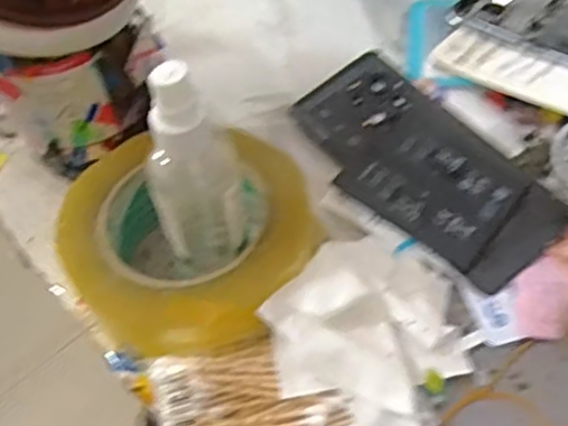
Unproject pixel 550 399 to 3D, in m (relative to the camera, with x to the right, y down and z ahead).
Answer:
(0.121, 0.084, 0.308)

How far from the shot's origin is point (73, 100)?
35.8cm

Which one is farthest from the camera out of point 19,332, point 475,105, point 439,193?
point 19,332

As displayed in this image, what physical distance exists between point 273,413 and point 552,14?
296mm

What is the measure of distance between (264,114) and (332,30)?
7.9cm

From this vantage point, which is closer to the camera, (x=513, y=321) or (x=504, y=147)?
(x=513, y=321)

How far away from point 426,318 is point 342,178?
0.297ft

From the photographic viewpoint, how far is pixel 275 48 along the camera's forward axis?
42.2cm

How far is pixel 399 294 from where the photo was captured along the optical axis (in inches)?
13.05

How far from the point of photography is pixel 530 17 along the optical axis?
1.359 feet

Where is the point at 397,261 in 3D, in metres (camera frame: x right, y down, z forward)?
(0.058, 0.025, 0.346)

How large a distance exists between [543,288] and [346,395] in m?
0.115

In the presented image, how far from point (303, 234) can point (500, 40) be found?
0.631ft

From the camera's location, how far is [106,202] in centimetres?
34.9

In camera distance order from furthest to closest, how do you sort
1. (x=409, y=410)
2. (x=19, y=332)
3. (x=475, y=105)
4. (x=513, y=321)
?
(x=19, y=332) → (x=475, y=105) → (x=513, y=321) → (x=409, y=410)

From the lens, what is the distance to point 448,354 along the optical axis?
1.052 ft

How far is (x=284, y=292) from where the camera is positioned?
315 millimetres

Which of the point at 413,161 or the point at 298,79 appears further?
the point at 298,79

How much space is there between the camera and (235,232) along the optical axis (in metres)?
0.324

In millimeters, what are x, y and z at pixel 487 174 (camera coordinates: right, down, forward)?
(110, -21, 365)

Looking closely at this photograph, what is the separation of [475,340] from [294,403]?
0.302 feet

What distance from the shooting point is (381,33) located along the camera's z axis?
439 mm
